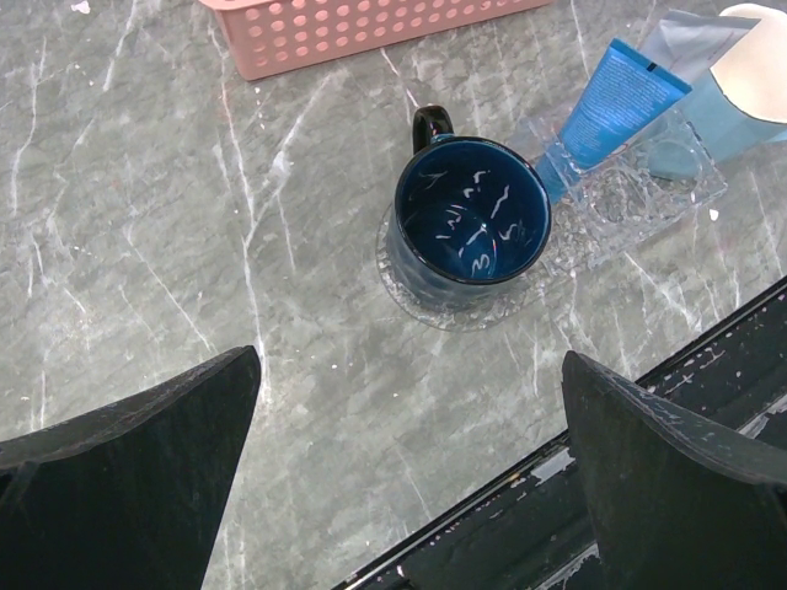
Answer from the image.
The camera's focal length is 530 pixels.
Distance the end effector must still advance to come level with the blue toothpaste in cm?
The gripper's remaining advance to be level with the blue toothpaste is 17.4 cm.
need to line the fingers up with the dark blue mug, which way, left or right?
Aligning the TCP with the dark blue mug requires a shift to the right.
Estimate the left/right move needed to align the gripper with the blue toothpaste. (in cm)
The arm's lateral step to align the jaws with the blue toothpaste is 10.8 cm right.
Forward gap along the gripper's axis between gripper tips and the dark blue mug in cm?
Projected onto the approach axis, the distance from the fingertips to the dark blue mug comes to 19.3 cm.
